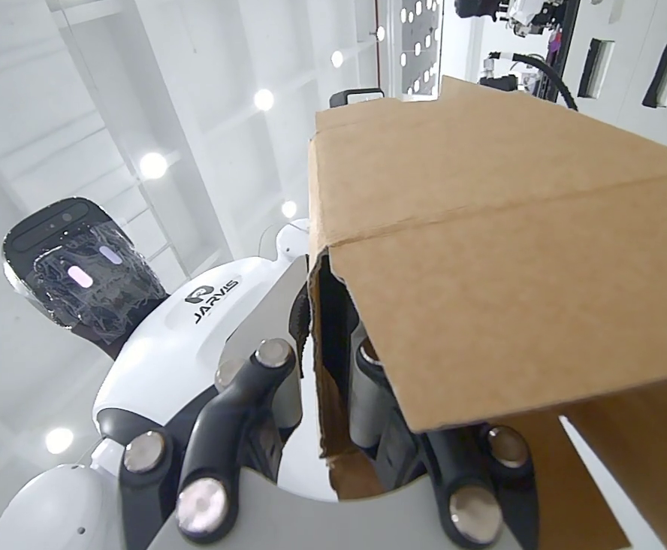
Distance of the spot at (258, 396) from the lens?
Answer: The spot at (258, 396) is at a depth of 8.2cm.
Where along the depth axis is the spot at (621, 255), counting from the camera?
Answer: Seen from the camera, the spot at (621, 255) lies at a depth of 7.6cm.
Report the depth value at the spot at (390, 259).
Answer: The range from the camera to the spot at (390, 259) is 8.8cm.
